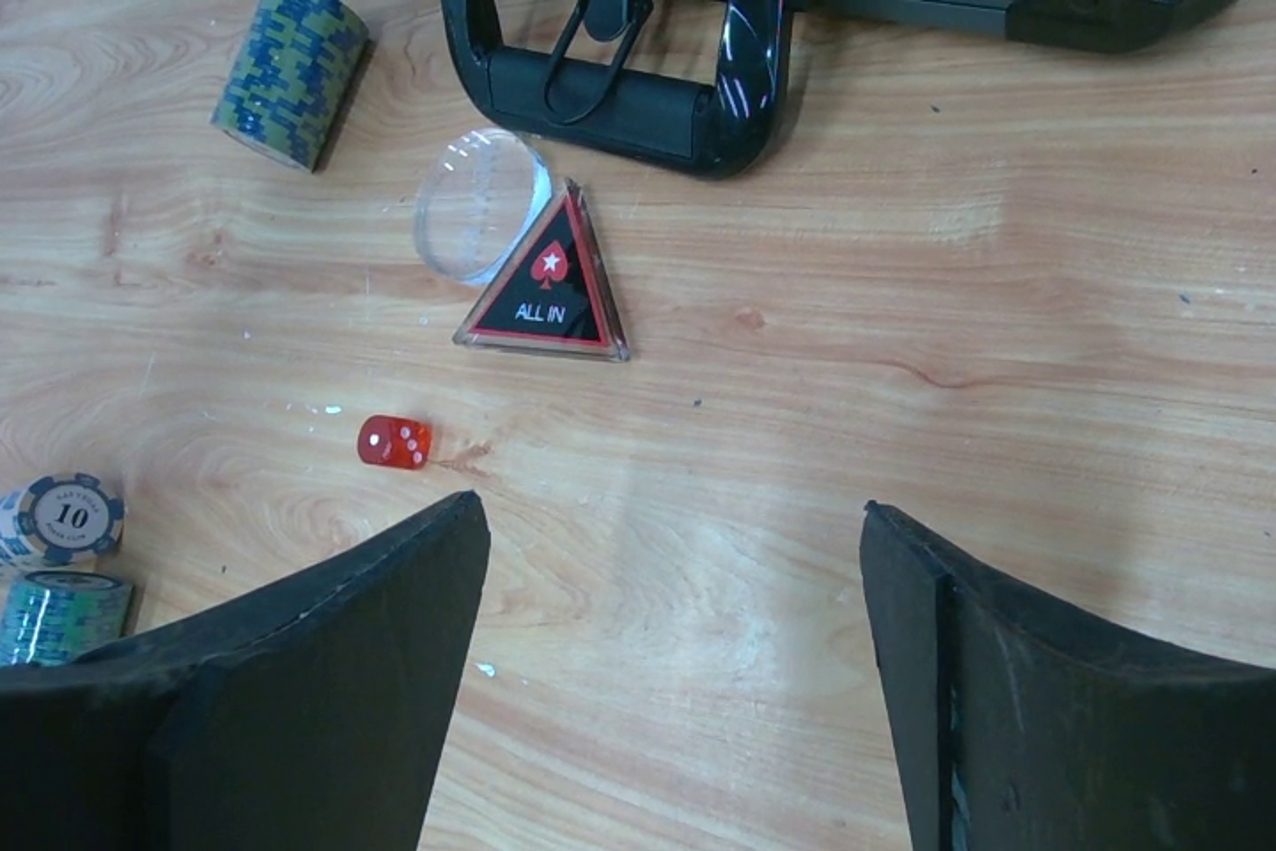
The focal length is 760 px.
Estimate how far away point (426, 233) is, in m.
0.28
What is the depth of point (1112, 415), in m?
0.18
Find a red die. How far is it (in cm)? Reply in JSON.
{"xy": [392, 435], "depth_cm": 26.2}
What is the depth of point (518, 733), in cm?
23.8
